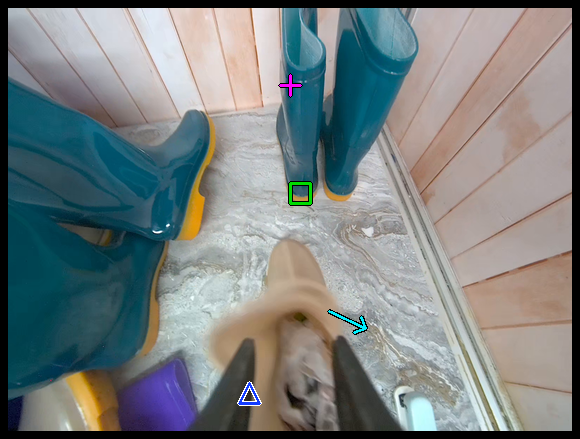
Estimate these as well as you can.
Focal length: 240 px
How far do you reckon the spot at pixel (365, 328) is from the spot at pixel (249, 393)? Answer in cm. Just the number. 33.5
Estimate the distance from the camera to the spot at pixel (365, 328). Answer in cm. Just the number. 35.9
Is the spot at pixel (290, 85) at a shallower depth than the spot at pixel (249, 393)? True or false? False.
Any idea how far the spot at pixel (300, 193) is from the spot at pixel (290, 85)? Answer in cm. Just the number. 21.9
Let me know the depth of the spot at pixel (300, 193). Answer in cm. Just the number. 42.1
